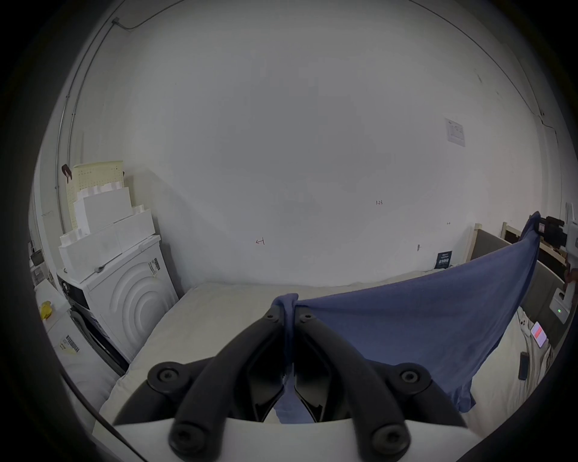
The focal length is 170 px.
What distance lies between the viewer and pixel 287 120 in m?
0.703

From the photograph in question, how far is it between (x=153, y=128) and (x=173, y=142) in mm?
217

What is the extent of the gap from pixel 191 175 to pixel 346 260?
3.233 ft

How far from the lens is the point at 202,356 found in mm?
469

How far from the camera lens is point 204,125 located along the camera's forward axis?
71.1 cm

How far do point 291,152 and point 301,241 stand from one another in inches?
17.74

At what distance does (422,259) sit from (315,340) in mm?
1231

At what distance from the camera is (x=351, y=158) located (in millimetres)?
753

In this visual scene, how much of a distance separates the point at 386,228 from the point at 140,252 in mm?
1316

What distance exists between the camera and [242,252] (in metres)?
0.923

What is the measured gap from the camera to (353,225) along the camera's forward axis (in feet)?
2.821

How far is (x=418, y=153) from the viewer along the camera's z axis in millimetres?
720

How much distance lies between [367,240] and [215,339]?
88.6 cm

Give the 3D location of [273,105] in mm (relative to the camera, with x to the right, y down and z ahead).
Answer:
(-77, -609, 679)

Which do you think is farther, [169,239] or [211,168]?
[169,239]

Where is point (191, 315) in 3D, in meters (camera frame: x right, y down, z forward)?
(-0.469, 0.402, 0.664)

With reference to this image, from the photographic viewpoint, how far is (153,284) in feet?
2.325

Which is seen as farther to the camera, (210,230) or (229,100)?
(210,230)

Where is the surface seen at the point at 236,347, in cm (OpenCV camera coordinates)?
(-2.3, 5.1, 6.2)

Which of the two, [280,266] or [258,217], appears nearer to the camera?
[258,217]

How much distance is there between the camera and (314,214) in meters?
0.846
